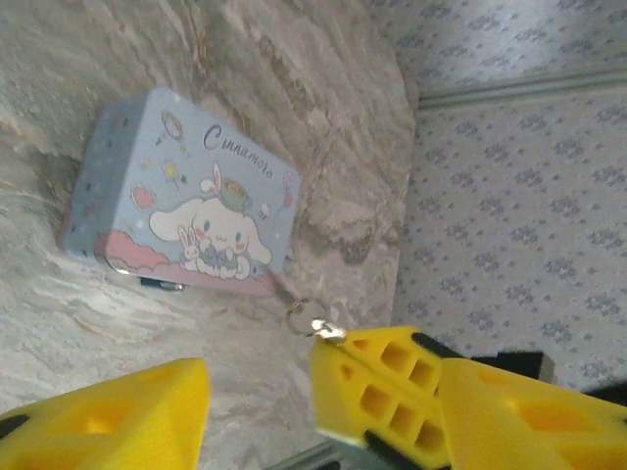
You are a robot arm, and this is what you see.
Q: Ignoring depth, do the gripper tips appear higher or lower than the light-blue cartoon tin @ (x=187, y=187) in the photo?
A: lower
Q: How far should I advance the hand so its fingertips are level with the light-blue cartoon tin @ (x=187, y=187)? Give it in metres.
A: 0.202 m
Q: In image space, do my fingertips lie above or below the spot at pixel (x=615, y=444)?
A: above
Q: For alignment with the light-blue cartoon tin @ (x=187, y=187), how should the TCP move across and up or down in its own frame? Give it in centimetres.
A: 9.7 cm left / 2.2 cm down
